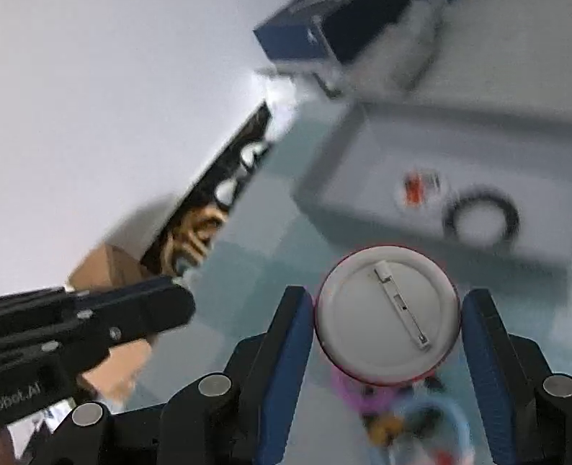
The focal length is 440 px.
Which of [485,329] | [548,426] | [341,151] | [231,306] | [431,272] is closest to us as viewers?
[548,426]

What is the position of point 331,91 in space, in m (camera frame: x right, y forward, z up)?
(0.113, 1.124, 0.370)

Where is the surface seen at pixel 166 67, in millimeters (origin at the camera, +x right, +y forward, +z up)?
(-305, 998, 383)

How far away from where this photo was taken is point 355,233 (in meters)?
0.288

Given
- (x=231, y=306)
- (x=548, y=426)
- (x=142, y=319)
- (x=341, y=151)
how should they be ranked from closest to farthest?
1. (x=548, y=426)
2. (x=142, y=319)
3. (x=341, y=151)
4. (x=231, y=306)

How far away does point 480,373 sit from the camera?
9.0 centimetres

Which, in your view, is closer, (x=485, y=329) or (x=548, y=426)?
(x=548, y=426)

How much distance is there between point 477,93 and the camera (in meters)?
0.926

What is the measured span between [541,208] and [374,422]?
0.172 meters

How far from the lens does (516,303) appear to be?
0.236 meters

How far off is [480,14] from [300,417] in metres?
1.237

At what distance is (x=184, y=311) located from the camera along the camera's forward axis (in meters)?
0.188

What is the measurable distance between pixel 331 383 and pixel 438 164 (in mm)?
179

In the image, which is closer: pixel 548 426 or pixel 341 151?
pixel 548 426

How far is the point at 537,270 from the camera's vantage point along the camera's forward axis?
0.195 metres

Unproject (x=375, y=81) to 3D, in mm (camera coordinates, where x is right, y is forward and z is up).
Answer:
(204, 986, 353)

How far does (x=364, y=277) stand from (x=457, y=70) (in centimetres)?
105.1

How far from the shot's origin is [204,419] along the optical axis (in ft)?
0.251

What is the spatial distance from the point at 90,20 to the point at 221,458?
1.009m

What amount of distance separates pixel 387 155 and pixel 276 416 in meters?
0.298

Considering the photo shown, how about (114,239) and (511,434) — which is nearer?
(511,434)

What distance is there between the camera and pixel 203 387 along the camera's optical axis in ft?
0.278

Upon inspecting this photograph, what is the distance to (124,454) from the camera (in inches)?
2.99
